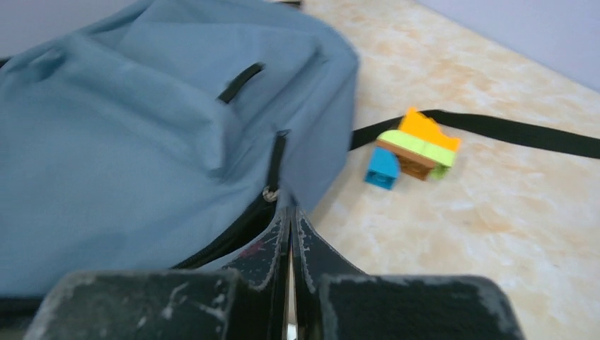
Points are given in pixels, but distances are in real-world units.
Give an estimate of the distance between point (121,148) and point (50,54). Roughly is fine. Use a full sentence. A string stretched from point (121,148) to point (50,54) would measure 13 cm.
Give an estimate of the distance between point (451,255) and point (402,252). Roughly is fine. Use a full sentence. A string stretched from point (451,255) to point (402,252) would measure 5 cm.
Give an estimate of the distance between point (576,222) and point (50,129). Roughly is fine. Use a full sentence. A string stretched from point (576,222) to point (50,129) would measure 51 cm.
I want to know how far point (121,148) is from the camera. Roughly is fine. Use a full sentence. Point (121,148) is at a depth of 25 cm.
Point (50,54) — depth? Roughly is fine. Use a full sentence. The distance between the camera and point (50,54) comes out to 28 cm.
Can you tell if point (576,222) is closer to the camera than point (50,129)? no
